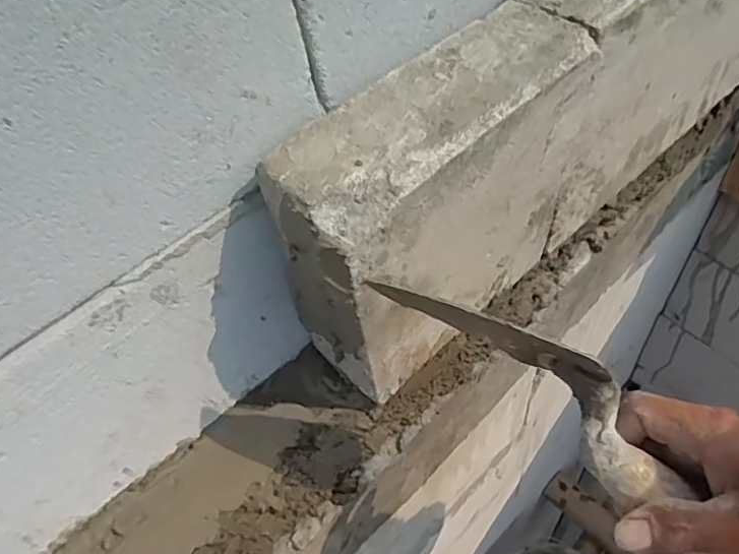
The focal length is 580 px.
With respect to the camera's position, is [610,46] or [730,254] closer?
[610,46]

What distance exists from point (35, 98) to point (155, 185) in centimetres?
6.7

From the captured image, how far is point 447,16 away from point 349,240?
18.1 cm

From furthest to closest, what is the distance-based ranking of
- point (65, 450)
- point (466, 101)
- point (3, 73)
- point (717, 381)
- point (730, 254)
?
point (717, 381), point (730, 254), point (65, 450), point (466, 101), point (3, 73)

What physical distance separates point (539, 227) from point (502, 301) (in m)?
0.073

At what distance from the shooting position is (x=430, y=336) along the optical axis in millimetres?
434

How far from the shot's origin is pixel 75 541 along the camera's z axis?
0.400 m

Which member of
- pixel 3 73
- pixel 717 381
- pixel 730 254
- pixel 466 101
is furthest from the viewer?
pixel 717 381

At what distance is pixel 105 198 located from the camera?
288 millimetres

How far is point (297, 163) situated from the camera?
0.307 m

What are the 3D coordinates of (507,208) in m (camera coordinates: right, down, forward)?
(0.095, -0.046, 0.389)

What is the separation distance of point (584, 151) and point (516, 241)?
0.282ft

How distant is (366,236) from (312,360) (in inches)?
7.70

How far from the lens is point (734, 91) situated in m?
0.621

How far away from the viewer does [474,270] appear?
1.354 feet

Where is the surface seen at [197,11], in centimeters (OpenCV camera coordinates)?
(-7.5, -11.8, 26.8)

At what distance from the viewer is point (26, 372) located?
12.14 inches

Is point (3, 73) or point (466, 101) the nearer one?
point (3, 73)

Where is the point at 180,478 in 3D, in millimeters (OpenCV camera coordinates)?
(-133, 143, 419)

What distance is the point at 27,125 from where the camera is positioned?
0.249 metres

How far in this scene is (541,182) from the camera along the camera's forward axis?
404mm

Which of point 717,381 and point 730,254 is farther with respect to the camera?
point 717,381

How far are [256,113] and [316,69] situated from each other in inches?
1.72
